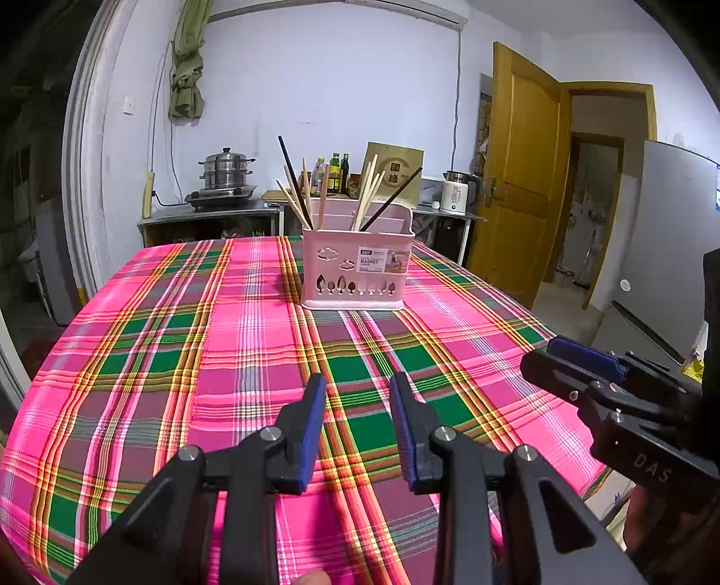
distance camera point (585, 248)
It's 2910 millimetres away.

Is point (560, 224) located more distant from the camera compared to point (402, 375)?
Yes.

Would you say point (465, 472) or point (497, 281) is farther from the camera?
Point (497, 281).

